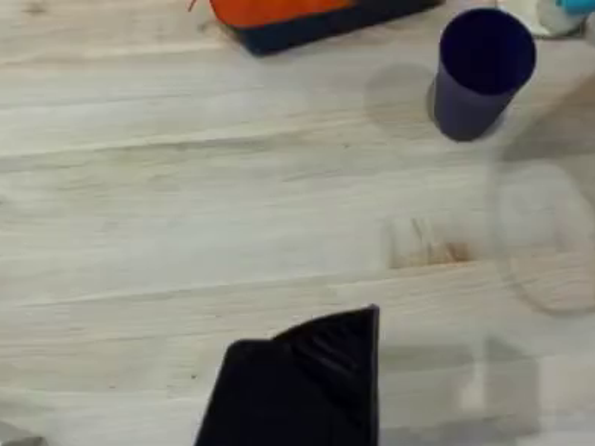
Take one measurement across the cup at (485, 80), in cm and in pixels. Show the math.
True size ≈ 7.4 cm
Edge pixels: (440, 44), (511, 101)
Size in the image = √((511 - 440)² + (101 - 44)²) = 91 px
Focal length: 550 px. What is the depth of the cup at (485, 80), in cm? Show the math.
Depth = focal length · true size / size in the image = 550 · 7.4 / 91 = 44.7 cm
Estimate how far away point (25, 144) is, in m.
0.50
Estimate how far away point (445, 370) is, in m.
0.48
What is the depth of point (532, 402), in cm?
47.9
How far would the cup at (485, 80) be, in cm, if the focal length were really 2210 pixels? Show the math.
Depth = focal length · true size / size in the image = 2210 · 7.4 / 91 = 179.7 cm
